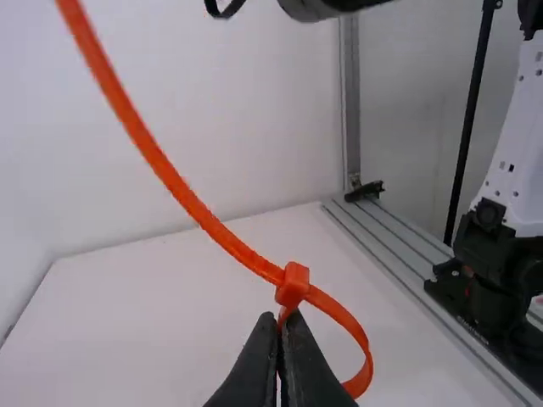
Where along the depth axis is the spot at 181,341, counting from the camera?
a) 0.774 metres
b) 1.161 metres
c) 0.516 metres
Answer:
c)
Less than 0.7 metres between the lens and the spot at 513,324?
a) No
b) Yes
Answer:
b)
For the spot at 261,175 and the spot at 25,323, which is farther from the camera?
a) the spot at 25,323
b) the spot at 261,175
Answer:
b)
how far away is the spot at 181,341 from the spot at 93,148
a) 1.134 metres
b) 0.314 metres
c) 0.482 metres
d) 0.739 metres
Answer:
c)
Estimate how far from the lens the spot at 93,148 is.
a) 1.197 metres
b) 0.734 metres
Answer:
b)
How far is the spot at 172,274 to the spot at 261,175?
a) 0.698 metres
b) 0.335 metres
c) 1.454 metres
Answer:
b)
